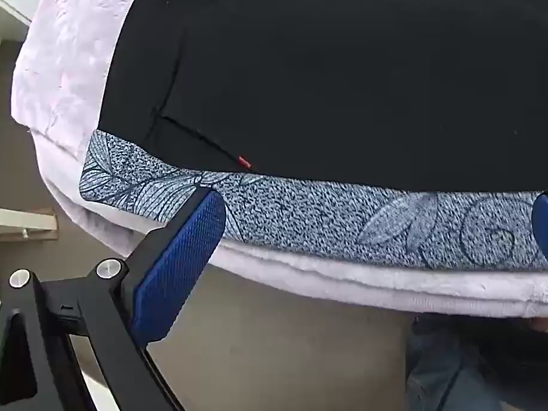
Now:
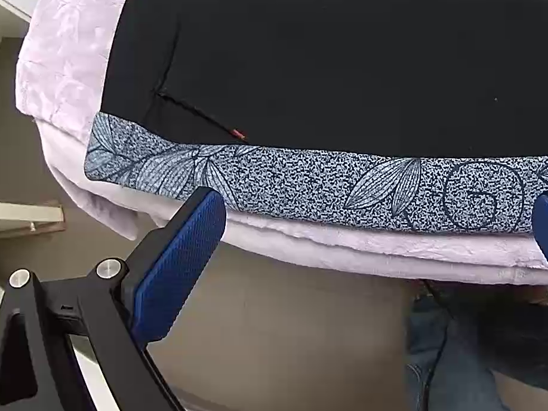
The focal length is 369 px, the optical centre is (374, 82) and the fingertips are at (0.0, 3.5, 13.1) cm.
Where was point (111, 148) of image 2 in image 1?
[108, 169]
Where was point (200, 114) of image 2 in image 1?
[204, 138]
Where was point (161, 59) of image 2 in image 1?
[163, 78]
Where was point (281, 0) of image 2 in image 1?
[292, 21]
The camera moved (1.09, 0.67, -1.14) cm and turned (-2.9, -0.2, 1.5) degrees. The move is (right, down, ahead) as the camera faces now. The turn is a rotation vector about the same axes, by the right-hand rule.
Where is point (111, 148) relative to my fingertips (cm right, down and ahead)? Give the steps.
Match in image 1: (108, 169)
Lens distortion: too large to triangulate
Estimated depth ≈ 22.0 cm
Right of the camera ≈ -19.5 cm
Down from the camera ≈ 4.9 cm
Offset = (right, down, depth) - fingertips = (-19.5, 4.9, 22.0) - (0.0, 3.5, 13.1) = (-19.5, 1.4, 8.9) cm
Between the fingers? no
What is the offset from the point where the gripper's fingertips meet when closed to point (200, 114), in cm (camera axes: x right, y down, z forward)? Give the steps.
Match in image 1: (204, 138)
Lens distortion: too large to triangulate
Estimated depth ≈ 24.0 cm
Right of the camera ≈ -12.3 cm
Down from the camera ≈ 2.3 cm
Offset = (right, down, depth) - fingertips = (-12.3, 2.3, 24.0) - (0.0, 3.5, 13.1) = (-12.3, -1.2, 10.9) cm
Between the fingers? no
